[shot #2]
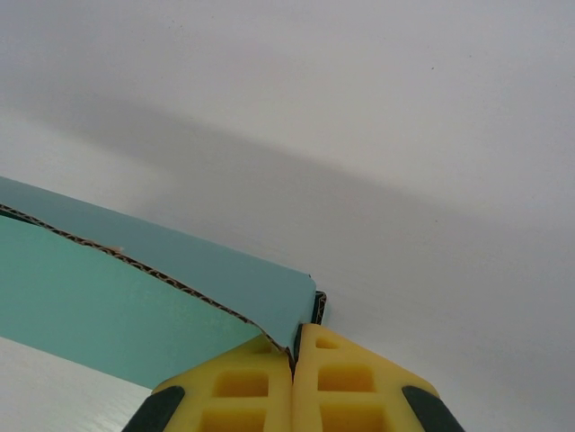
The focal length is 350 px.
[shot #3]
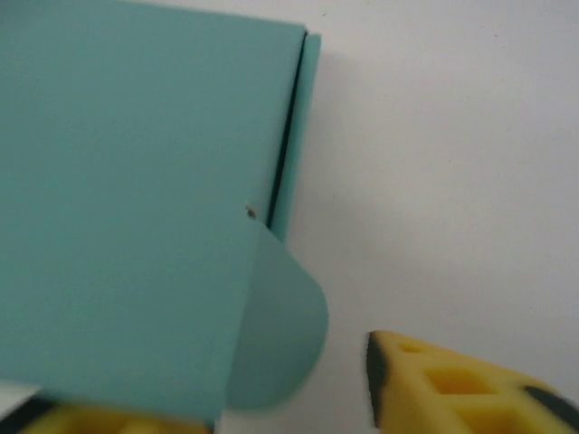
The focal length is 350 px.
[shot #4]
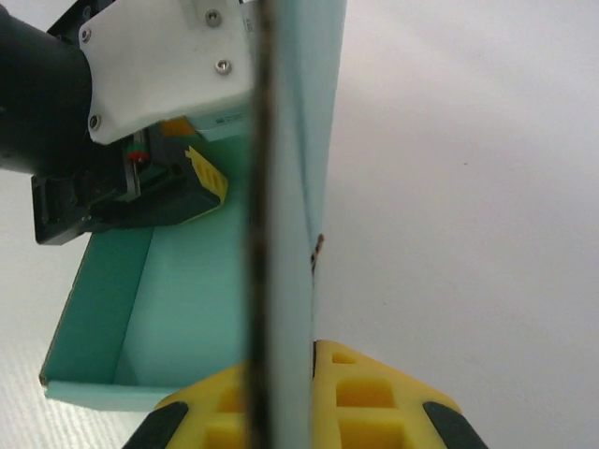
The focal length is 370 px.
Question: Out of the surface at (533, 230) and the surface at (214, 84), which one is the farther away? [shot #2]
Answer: surface at (214, 84)

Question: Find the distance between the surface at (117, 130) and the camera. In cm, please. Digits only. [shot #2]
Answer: 26.0

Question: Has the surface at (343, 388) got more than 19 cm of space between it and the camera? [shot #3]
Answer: no

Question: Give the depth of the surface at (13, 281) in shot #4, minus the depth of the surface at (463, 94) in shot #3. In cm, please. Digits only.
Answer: 3.6

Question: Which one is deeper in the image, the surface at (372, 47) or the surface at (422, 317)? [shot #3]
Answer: surface at (372, 47)

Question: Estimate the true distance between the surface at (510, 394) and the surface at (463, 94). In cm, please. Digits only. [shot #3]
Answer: 16.7

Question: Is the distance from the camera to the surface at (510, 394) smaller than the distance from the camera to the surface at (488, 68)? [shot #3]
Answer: yes

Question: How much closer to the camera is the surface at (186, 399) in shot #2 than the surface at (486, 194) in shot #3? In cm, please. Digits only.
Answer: 10.6

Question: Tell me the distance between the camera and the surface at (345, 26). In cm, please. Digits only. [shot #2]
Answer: 26.8

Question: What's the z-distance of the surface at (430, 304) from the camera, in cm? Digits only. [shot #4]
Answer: 20.2

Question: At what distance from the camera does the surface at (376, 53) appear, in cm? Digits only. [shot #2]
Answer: 25.7

